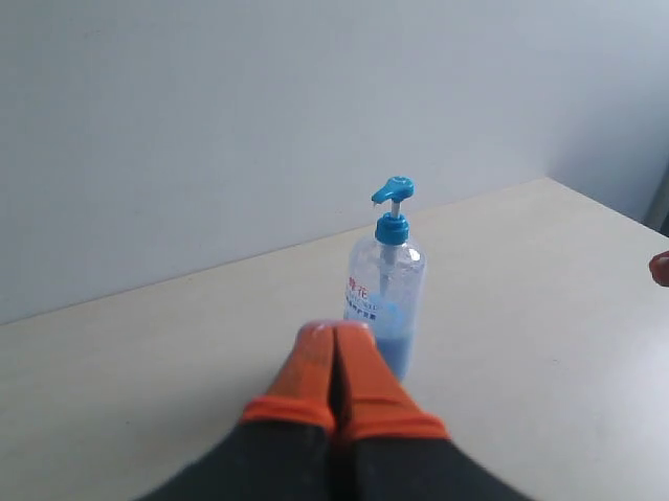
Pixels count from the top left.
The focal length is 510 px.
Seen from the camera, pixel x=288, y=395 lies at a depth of 3.4 inches.
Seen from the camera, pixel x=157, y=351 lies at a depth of 25.9 inches.
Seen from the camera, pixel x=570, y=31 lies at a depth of 35.2 inches.
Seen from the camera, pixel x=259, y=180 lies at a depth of 29.6 inches.
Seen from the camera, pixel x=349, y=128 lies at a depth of 30.6 inches.
